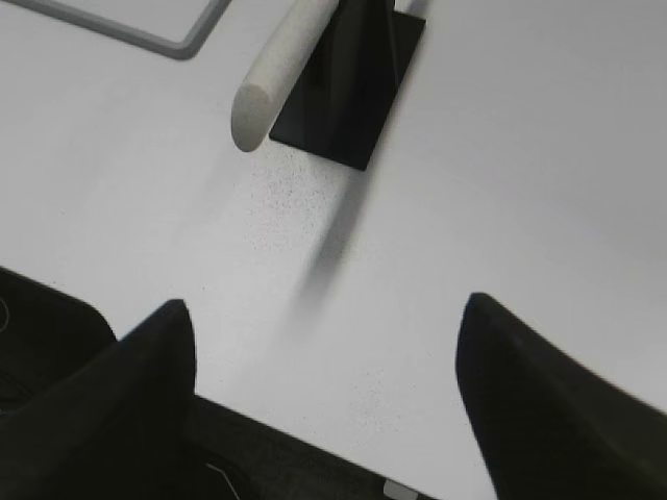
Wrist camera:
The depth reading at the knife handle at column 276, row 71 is twenty-three centimetres.
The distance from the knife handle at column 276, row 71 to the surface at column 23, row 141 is twenty-six centimetres.
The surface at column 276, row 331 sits thirty-three centimetres from the camera.
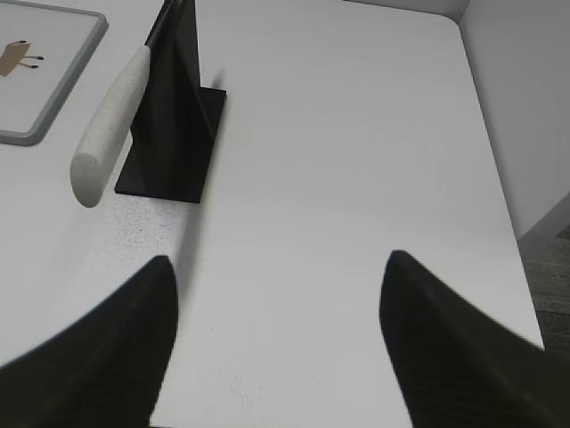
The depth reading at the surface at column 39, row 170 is forty-two centimetres.
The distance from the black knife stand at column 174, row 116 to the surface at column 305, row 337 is twenty-two centimetres.
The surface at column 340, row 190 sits forty-five centimetres from the camera.
